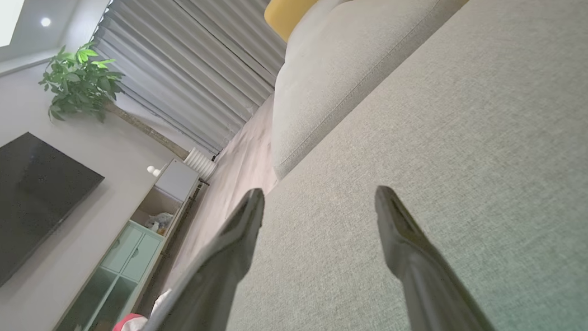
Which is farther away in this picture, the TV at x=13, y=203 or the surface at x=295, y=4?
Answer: surface at x=295, y=4
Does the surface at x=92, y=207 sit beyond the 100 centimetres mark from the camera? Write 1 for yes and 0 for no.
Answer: 1
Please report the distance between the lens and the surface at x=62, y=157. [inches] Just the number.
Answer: 101.1
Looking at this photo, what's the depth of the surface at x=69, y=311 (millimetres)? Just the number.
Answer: 1841
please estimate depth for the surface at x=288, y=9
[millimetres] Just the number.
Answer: 2592
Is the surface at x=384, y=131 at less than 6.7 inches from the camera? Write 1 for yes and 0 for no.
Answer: 0
